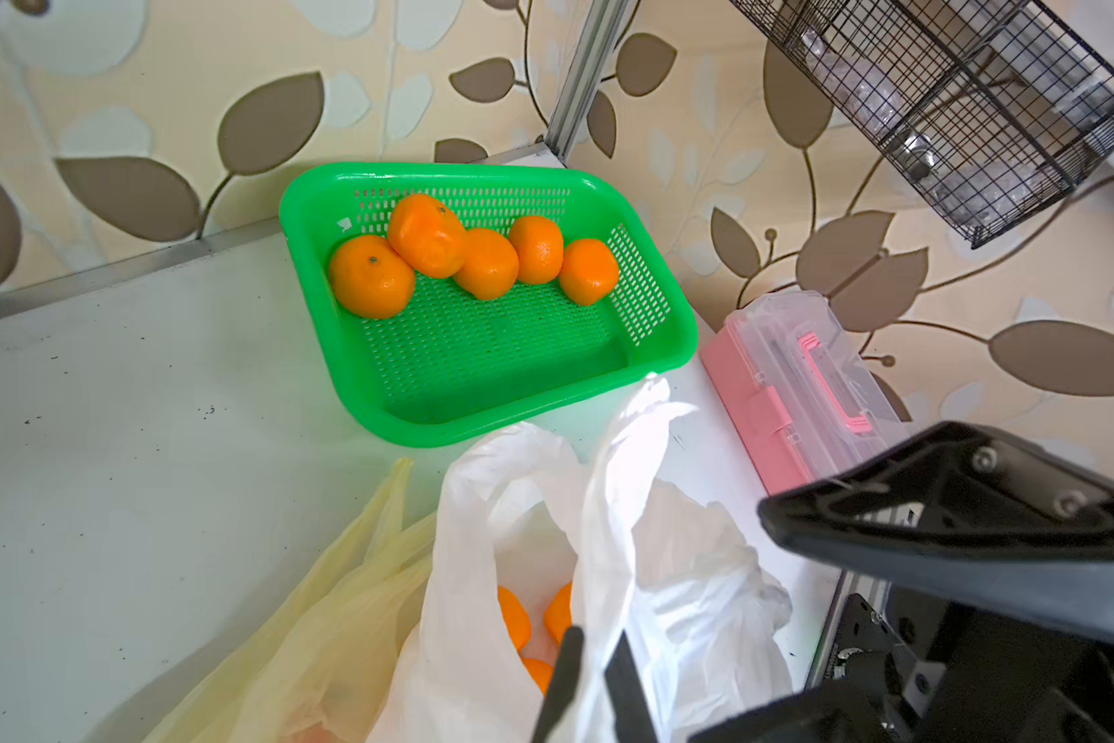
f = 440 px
If the two vertical halves of the frame changed places, would the orange at (x=369, y=275) be found to the left of the centre line?
=> no
If only the left half of the picture were kept, would the orange at (x=369, y=275) be cropped out?
=> no
